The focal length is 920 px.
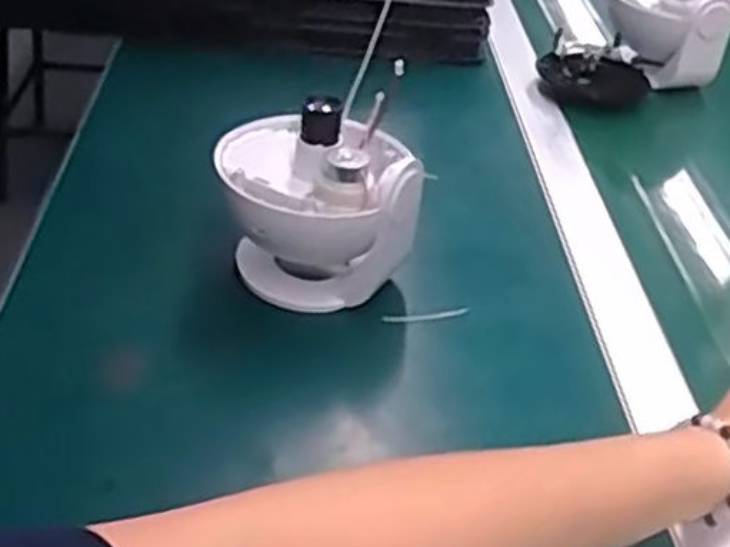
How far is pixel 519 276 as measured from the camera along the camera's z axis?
0.576m

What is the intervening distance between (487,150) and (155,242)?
0.901 ft

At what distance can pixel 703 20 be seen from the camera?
78.2 cm

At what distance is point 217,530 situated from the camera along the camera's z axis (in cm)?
30.5

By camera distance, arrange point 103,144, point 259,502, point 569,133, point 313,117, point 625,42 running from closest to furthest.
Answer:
point 259,502
point 313,117
point 103,144
point 569,133
point 625,42

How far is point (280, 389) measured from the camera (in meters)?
0.536

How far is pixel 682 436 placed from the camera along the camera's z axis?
383mm

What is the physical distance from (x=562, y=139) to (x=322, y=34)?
236mm

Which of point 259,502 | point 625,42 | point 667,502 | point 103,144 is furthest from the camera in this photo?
point 625,42

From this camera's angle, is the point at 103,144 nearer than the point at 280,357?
No

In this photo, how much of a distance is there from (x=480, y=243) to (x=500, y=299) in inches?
2.13

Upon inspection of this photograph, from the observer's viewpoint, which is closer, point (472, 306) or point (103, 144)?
point (472, 306)

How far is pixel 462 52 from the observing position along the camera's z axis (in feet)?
2.731

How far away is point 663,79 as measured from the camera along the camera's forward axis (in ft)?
2.688

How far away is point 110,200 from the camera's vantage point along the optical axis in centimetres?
60.5

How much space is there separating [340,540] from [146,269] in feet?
0.993

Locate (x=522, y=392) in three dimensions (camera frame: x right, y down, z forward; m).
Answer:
(0.092, 0.069, 0.542)

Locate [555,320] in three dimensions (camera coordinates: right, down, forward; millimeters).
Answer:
(115, 28, 557)

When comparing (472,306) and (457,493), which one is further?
(472,306)

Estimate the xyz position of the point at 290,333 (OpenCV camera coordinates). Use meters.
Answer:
(-0.044, 0.035, 0.543)

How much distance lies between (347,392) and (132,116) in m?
0.294

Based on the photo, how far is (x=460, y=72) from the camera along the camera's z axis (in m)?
0.826

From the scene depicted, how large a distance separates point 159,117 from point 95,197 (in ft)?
0.374
